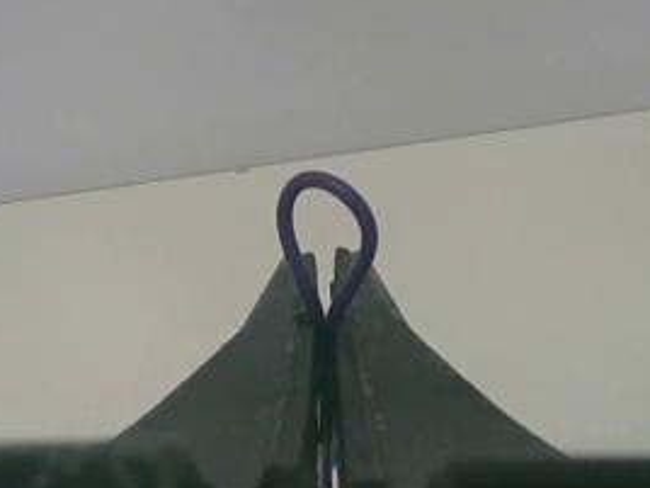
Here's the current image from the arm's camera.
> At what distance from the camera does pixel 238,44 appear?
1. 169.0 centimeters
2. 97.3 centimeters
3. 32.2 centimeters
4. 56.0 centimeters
4
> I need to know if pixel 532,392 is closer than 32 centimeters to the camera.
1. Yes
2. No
2
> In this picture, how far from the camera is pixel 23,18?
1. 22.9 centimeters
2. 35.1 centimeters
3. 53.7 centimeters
3
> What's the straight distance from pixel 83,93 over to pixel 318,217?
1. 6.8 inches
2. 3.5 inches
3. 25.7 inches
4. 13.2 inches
1
